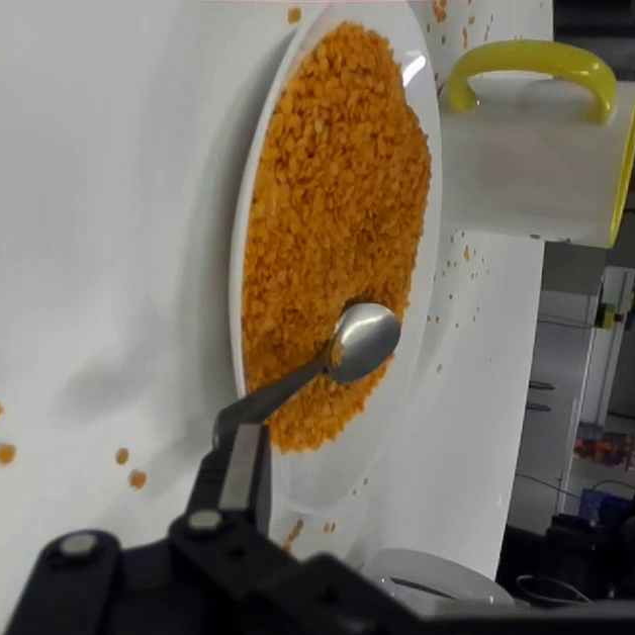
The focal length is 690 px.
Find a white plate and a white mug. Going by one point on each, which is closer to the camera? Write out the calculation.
White plate: pixel (313, 476), depth ≈ 26.4 cm
White mug: pixel (538, 132), depth ≈ 32.9 cm
Comparison: 26.4 < 32.9
Closer: white plate
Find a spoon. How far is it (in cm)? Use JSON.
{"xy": [367, 330], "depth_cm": 27.4}
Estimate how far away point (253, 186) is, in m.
0.188
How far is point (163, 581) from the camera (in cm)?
10.8
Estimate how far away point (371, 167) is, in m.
0.244
